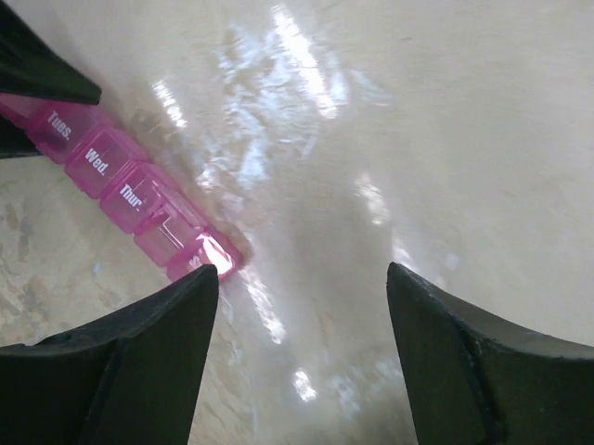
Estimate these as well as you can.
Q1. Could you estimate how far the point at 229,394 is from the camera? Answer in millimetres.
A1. Looking through the camera, the point at 229,394 is about 242 millimetres away.

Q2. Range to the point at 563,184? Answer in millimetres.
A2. The camera is separated from the point at 563,184 by 215 millimetres.

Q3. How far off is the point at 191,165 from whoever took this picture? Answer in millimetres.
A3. The point at 191,165 has a depth from the camera of 240 millimetres.

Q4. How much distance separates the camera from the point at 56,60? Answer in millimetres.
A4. In camera coordinates, the point at 56,60 has a depth of 195 millimetres.

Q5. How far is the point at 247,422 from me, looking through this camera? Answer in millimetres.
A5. The scene depth at the point at 247,422 is 242 millimetres.

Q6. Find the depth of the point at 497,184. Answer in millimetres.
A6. From the viewpoint of this photo, the point at 497,184 is 219 millimetres away.

